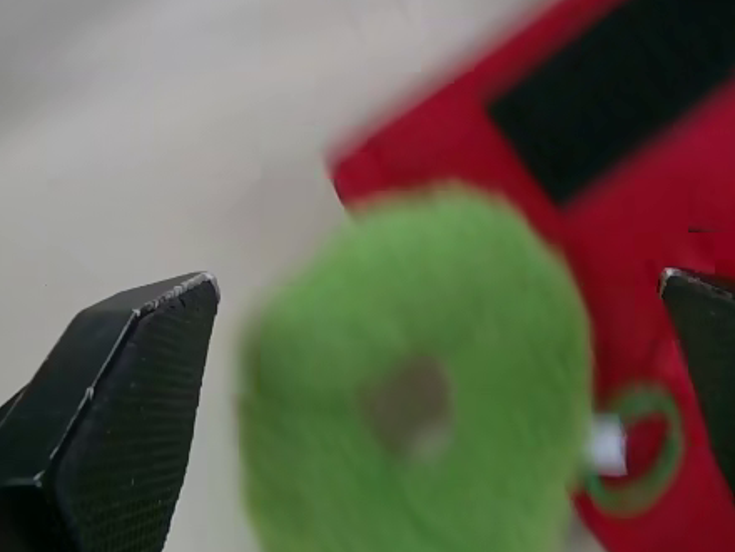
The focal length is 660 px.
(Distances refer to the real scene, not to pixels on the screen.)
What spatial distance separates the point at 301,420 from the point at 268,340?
0.047 feet

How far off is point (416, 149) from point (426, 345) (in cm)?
3.7

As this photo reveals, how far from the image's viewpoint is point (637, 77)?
0.121m

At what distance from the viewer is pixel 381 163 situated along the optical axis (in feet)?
0.403

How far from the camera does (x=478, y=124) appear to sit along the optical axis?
0.399 feet

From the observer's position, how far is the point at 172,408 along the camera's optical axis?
8.1 centimetres

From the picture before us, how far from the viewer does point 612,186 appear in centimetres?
11.7

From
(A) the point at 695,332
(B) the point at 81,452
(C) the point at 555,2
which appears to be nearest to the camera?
(B) the point at 81,452

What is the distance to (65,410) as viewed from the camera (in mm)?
62

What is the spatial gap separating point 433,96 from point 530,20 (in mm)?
25

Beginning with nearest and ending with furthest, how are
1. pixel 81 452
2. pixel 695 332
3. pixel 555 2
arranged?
pixel 81 452
pixel 695 332
pixel 555 2

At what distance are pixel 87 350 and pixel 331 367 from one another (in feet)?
0.155

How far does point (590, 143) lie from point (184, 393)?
0.083 metres

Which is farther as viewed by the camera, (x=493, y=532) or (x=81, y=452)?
(x=493, y=532)

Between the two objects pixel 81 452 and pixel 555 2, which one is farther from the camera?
pixel 555 2

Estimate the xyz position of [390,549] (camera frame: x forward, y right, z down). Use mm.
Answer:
(107, 4, 44)

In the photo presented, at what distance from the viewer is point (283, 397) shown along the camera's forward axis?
10.9cm

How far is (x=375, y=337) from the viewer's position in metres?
0.111

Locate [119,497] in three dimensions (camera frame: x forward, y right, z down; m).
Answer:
(0.066, -0.025, 0.022)

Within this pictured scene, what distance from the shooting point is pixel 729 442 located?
0.270 ft

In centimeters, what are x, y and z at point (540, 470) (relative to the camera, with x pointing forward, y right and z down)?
(11.0, 2.9, 3.2)

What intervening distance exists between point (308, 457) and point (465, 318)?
35 mm
